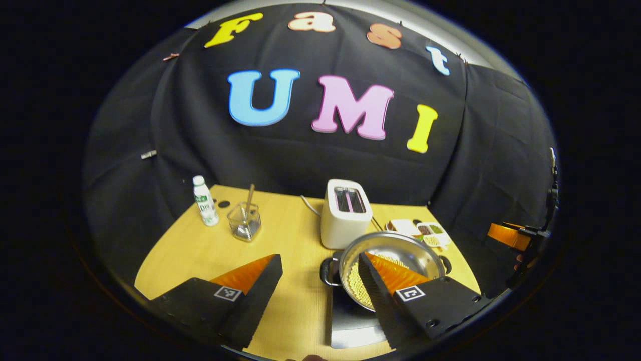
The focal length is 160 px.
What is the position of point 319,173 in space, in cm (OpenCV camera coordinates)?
(-0.4, -5.6, 81.5)

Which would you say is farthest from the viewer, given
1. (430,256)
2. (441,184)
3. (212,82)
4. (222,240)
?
(441,184)

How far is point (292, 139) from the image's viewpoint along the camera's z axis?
72.4cm

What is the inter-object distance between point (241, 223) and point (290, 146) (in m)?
0.470

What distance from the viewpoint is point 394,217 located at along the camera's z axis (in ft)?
2.134

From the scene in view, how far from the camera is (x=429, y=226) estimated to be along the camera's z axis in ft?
1.808

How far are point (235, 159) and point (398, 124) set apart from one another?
0.861 m

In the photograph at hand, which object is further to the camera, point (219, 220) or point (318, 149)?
point (318, 149)

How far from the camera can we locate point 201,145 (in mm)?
660

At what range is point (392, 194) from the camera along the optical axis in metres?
0.893

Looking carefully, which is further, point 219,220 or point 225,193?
point 225,193

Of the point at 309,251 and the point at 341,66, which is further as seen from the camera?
the point at 341,66

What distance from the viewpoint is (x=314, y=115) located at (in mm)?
670

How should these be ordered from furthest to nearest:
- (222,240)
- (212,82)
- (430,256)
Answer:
(212,82)
(222,240)
(430,256)

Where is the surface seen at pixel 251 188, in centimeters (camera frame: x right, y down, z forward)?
(-23.7, 1.9, 51.4)

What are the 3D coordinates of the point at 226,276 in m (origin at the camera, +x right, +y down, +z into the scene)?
(-0.070, 0.079, 0.085)

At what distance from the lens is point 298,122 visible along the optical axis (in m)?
0.684

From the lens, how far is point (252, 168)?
77.5 centimetres

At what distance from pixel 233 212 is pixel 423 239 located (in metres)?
0.678

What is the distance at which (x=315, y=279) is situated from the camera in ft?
1.208

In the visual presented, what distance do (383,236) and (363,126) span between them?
57.1 centimetres

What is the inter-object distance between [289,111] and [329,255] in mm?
682

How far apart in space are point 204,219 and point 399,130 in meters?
0.975
